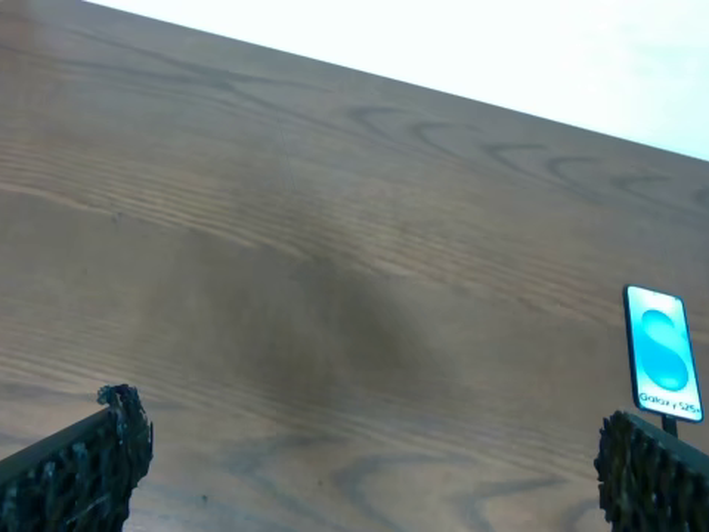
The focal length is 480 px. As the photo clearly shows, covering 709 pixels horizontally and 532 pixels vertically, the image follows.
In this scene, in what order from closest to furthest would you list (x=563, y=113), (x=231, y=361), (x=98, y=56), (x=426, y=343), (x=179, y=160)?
(x=231, y=361), (x=426, y=343), (x=179, y=160), (x=98, y=56), (x=563, y=113)

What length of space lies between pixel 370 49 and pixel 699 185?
1.762 feet

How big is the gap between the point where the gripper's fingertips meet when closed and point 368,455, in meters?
0.368

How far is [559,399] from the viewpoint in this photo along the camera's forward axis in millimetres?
491

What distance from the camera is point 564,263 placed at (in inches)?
23.10

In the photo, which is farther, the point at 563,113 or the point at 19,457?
the point at 563,113

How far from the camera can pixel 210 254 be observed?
52.1cm

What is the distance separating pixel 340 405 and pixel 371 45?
50.6 cm

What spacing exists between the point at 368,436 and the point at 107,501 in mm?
378

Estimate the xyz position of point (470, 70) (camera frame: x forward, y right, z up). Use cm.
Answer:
(68.8, 16.8, 28.4)

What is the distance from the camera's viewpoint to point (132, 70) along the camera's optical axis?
65.1 cm

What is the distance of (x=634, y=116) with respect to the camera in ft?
2.296

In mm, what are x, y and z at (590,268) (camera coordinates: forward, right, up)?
(590, 296, -3)

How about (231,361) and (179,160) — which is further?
(179,160)

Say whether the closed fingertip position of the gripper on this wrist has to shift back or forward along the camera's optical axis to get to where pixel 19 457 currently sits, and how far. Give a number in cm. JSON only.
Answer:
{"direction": "back", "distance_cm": 2.3}

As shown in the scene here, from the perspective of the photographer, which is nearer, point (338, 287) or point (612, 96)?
point (338, 287)

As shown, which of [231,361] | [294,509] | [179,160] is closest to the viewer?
[294,509]

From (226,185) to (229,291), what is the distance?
14.3cm

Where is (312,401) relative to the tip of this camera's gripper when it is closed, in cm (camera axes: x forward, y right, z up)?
(36.0, -4.2, -9.4)

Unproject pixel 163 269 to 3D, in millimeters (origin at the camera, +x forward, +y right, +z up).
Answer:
(504, -198, -4)

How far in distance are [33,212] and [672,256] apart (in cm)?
77.4

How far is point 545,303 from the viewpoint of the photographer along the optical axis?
1.810 feet

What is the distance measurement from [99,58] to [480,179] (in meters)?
0.538

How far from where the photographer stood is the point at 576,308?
554 millimetres

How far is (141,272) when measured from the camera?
1.636 ft

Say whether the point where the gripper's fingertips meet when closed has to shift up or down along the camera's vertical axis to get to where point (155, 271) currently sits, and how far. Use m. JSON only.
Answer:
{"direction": "up", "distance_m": 0.028}

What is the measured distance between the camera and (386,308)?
1.699 ft
